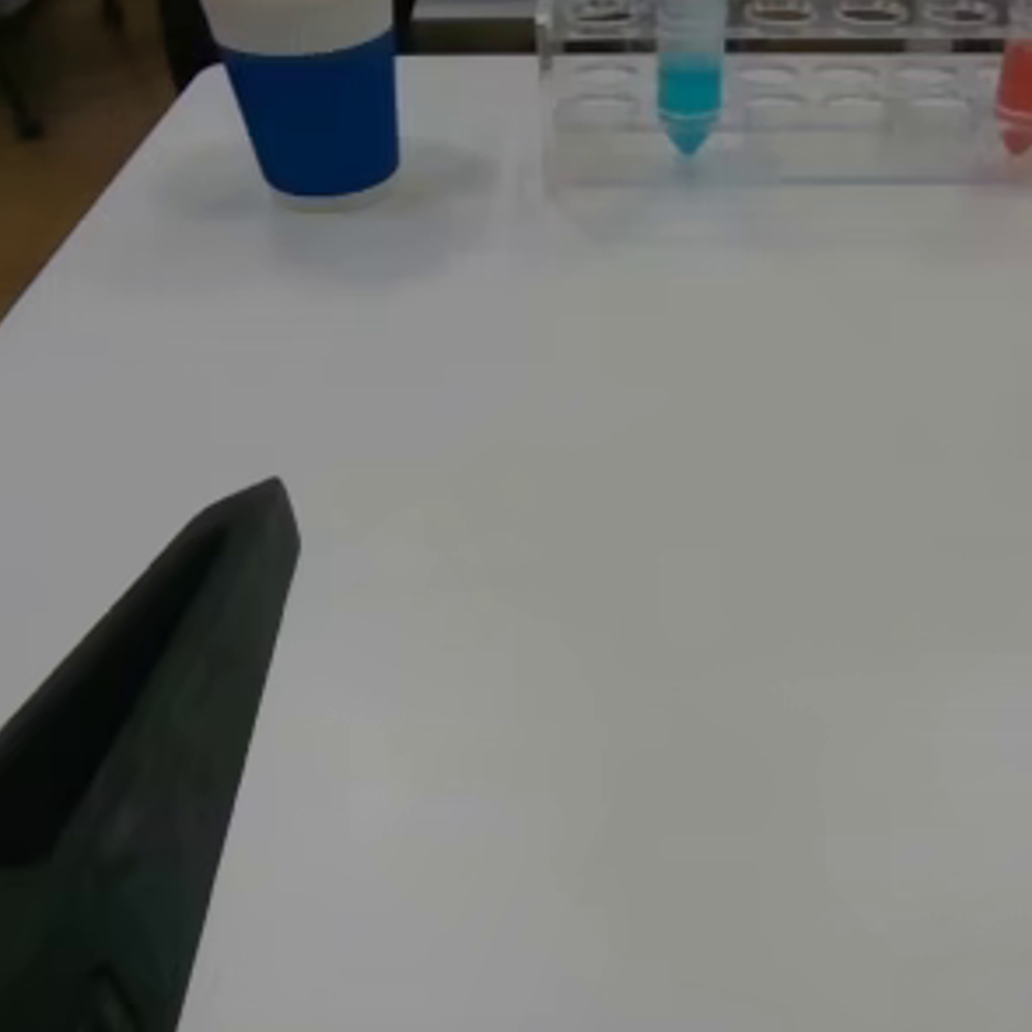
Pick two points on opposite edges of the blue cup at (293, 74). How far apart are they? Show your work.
Actual size ≈ 6.4 cm
Edge pixels: (227, 76), (392, 72)
Size in the image = √((392 − 227)² + (76 − 72)²) = 165 px
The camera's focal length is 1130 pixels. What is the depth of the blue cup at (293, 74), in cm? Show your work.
Depth = focal length × actual size / size in the image = 1130 × 6.4 / 165 = 43.8 cm
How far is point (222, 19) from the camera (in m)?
0.432
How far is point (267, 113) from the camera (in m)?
0.458
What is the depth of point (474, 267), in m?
0.450
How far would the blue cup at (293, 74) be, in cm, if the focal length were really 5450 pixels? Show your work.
Depth = focal length × actual size / size in the image = 5450 × 6.4 / 165 = 211.4 cm
